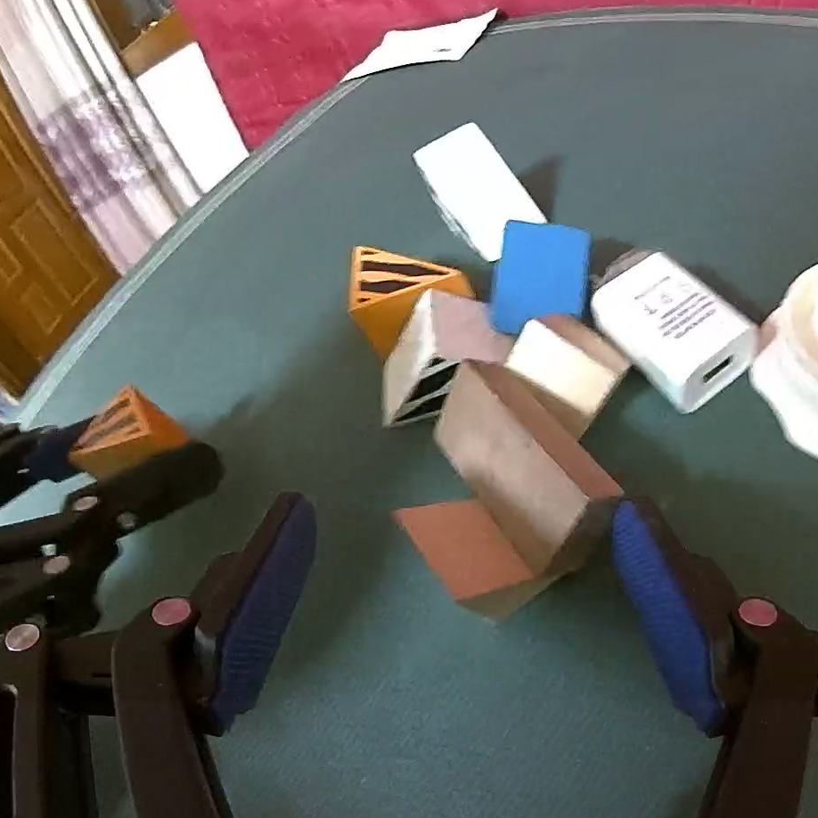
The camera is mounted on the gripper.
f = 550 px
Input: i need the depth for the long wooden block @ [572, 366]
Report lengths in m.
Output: 0.150
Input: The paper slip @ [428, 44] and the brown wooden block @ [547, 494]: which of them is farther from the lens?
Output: paper slip
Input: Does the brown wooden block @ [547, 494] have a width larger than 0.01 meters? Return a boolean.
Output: True
